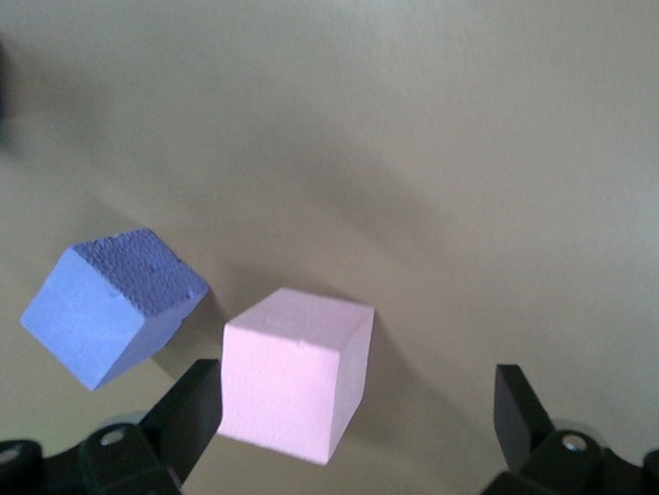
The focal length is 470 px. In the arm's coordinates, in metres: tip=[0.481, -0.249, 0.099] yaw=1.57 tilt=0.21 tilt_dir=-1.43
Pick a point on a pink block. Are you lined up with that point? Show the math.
Pink block: pixel (294, 362)
Where the gripper would land: (407, 298)
Offset right in the picture ~ -0.044 m
Offset up in the picture ~ -0.013 m
Picture right, in the arm's axes = (cos(yaw), sin(yaw)) = (cos(1.57), sin(1.57)) = (0.001, 1.000)
Picture up, in the arm's axes = (-sin(yaw), cos(yaw)) = (-1.000, 0.001)
Move = offset right * picture right + offset up * picture up = -0.044 * (0.001, 1.000) + (-0.013) * (-1.000, 0.001) = (0.013, -0.044) m
Target = tip + move = (0.481, -0.249) + (0.013, -0.044) = (0.494, -0.293) m
Length of the move = sqrt(0.013**2 + (-0.044)**2) = 0.046 m
Lined up (within 0.02 m)? 0.046 >= 0.02, so no
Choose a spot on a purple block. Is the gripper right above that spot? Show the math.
Purple block: pixel (118, 293)
Where the gripper would land: (407, 298)
Offset right in the picture ~ -0.145 m
Offset up in the picture ~ 0.013 m
Picture right, in the arm's axes = (cos(yaw), sin(yaw)) = (cos(1.57), sin(1.57)) = (0.001, 1.000)
Picture up, in the arm's axes = (-sin(yaw), cos(yaw)) = (-1.000, 0.001)
Move = offset right * picture right + offset up * picture up = -0.145 * (0.001, 1.000) + 0.013 * (-1.000, 0.001) = (-0.013, -0.145) m
Target = tip + move = (0.481, -0.249) + (-0.013, -0.145) = (0.468, -0.394) m
Length of the move = sqrt((-0.013)**2 + (-0.145)**2) = 0.146 m
Lined up (within 0.02 m)? 0.146 >= 0.02, so no
